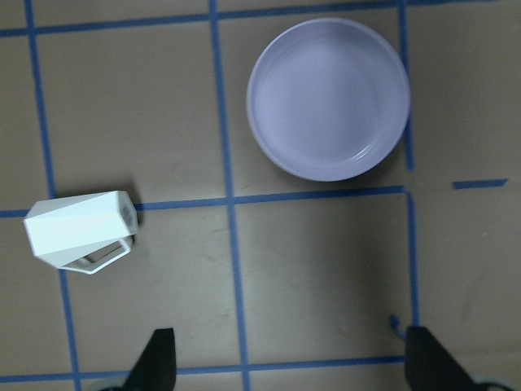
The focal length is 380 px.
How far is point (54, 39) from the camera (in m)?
0.483
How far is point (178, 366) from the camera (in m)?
0.530
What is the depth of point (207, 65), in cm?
48.5
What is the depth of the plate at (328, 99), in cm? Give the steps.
Actual size ≈ 19.8 cm
Edges: (328, 18), (328, 180)
Size in the image = 180 - 18 = 162 px
Depth = focal length * actual size / size in the image = 380 * 19.8 / 162 = 46.4 cm
